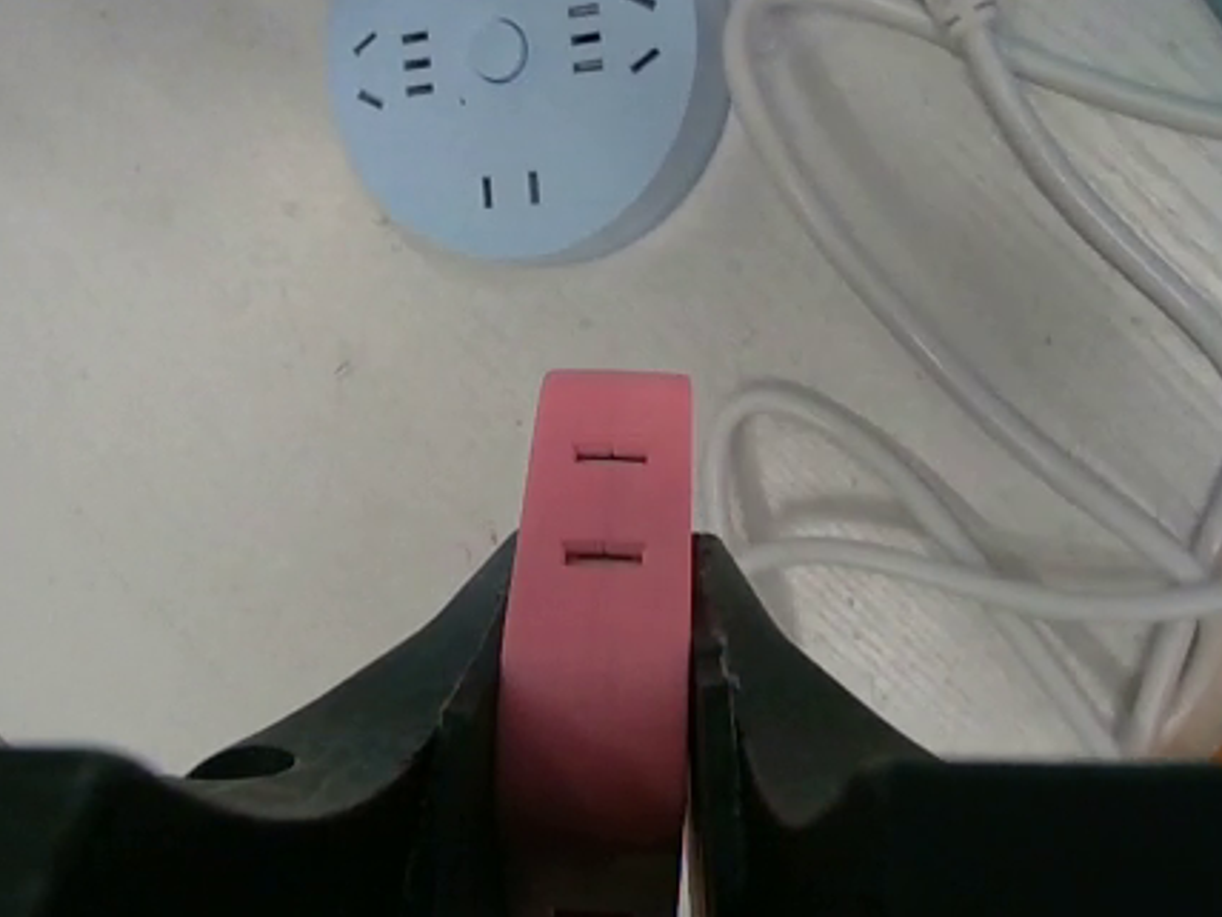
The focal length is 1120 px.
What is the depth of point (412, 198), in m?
0.281
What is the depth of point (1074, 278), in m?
0.261
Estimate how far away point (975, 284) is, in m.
0.268
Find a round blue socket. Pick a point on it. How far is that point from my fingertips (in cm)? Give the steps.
Where the fingertips would meet: pixel (618, 555), depth ≈ 14.9 cm
Round blue socket: pixel (529, 92), depth ≈ 26.7 cm
Forward = object depth - fingertip depth = 26.7 - 14.9 = 11.8 cm
Right of the fingertips ≈ -2.6 cm
Down from the fingertips ≈ -9.7 cm
Total distance = √(forward² + right² + down²) = √(11.8² + (-2.6)² + (-9.7)²) = 15.5 cm
